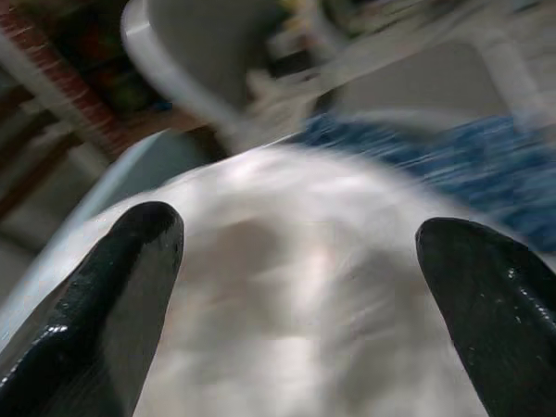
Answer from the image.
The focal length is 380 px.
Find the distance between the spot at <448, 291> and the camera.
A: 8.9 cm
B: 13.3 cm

A

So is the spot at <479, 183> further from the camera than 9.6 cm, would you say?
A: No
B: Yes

B

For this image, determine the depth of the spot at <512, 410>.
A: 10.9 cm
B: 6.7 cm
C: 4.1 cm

B

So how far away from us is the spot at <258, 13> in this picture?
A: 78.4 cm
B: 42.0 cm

A

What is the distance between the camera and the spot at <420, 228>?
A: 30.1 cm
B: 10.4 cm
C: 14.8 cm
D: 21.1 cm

B

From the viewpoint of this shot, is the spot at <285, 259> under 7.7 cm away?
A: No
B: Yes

A

